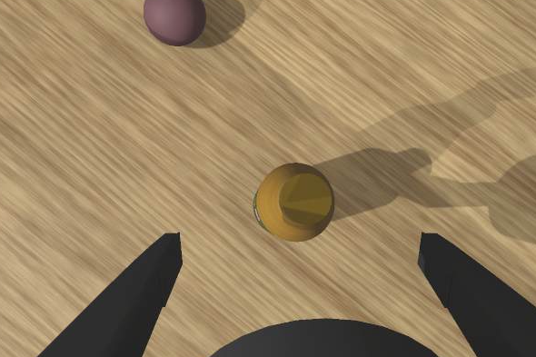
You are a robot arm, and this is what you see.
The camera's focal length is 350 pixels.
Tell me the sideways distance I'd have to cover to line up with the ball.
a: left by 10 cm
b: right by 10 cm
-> a: left by 10 cm
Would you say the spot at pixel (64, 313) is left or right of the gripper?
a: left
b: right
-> a: left
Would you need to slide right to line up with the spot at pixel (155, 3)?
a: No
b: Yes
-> a: No
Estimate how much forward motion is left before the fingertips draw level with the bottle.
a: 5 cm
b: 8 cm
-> a: 5 cm
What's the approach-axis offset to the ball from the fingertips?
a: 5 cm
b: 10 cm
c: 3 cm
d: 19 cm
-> d: 19 cm
